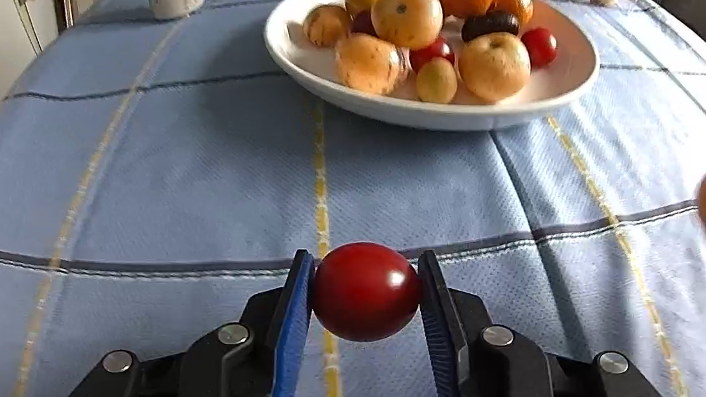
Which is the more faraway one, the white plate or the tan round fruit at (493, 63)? Probably the white plate.
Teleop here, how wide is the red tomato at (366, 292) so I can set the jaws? Just about 3.1 cm.
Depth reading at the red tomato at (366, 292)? Maybe 10.6 cm.
